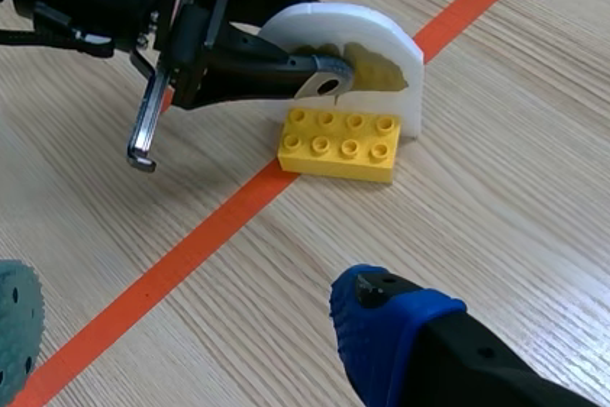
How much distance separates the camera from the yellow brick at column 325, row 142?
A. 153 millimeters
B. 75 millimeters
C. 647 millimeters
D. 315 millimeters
D

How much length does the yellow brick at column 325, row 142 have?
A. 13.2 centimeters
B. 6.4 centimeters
B

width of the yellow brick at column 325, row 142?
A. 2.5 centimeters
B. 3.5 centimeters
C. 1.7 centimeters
B

